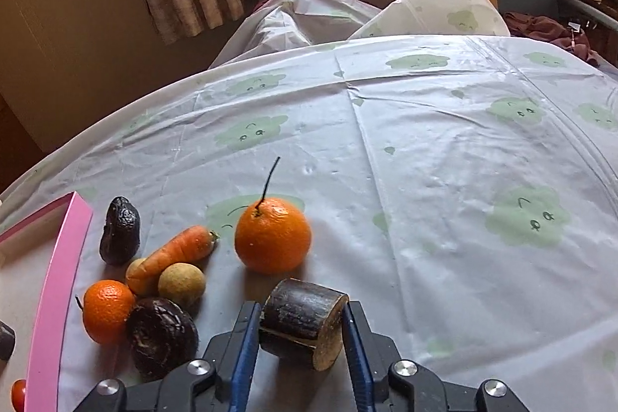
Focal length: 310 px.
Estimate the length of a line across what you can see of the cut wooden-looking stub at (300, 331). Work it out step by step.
Real span: about 3.1 cm
Opposite edges: (291, 360), (316, 284)
Apparent span = sqrt((316 - 291)^2 + (360 - 284)^2) = 80 px
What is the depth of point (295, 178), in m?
0.21
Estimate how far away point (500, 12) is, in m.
0.70
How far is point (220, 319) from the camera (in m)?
0.16
